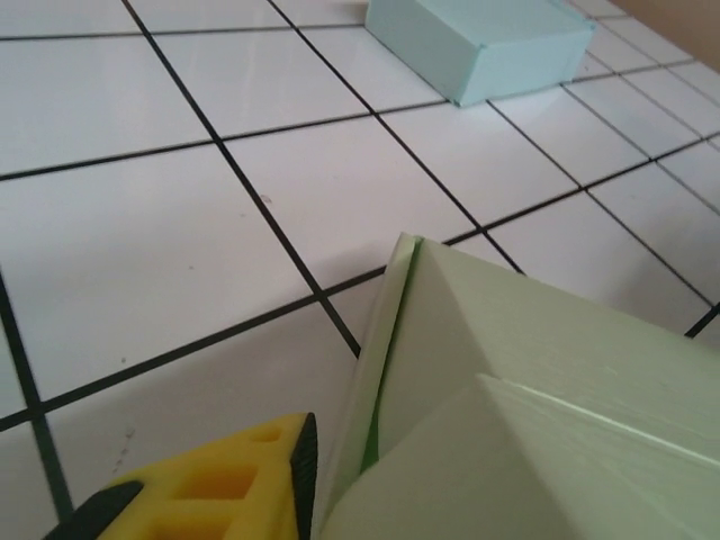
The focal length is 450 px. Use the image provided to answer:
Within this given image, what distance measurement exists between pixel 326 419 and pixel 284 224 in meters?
0.088

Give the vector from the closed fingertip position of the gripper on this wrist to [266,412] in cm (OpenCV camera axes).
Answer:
(-3.2, 1.2, 5.3)

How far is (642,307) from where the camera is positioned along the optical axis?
0.752 feet

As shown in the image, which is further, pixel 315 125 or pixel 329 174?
pixel 315 125

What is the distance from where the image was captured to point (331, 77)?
11.14 inches

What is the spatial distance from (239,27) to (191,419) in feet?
0.845

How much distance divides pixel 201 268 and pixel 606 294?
0.649 feet

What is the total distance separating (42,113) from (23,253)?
82 mm

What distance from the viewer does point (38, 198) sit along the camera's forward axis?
0.567 ft

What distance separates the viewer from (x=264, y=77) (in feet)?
0.864

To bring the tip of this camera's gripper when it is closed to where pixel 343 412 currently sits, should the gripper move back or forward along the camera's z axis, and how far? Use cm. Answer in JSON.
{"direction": "forward", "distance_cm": 6.0}

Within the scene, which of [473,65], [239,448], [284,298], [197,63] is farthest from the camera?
[473,65]

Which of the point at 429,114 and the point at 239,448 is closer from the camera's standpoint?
the point at 239,448

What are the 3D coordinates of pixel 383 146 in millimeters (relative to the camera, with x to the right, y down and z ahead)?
(14, -71, 253)

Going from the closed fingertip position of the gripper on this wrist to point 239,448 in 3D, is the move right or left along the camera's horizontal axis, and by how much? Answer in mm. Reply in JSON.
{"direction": "left", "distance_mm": 21}

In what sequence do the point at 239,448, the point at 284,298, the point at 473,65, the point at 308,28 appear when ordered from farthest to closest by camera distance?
the point at 308,28
the point at 473,65
the point at 284,298
the point at 239,448

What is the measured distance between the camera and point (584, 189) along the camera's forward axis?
28.3 cm

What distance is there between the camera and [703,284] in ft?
0.840

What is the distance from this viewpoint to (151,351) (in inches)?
5.86

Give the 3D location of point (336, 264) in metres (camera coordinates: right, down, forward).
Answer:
(-0.009, -0.003, 0.192)

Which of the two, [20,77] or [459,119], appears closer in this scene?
[20,77]

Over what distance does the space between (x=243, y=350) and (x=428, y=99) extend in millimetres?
219

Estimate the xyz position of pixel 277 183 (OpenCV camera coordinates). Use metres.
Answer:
(-0.038, -0.042, 0.212)

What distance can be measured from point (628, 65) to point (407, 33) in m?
0.281

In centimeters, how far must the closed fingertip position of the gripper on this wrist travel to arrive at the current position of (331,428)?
6.0

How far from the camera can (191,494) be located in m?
0.068

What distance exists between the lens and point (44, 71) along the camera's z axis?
0.710ft
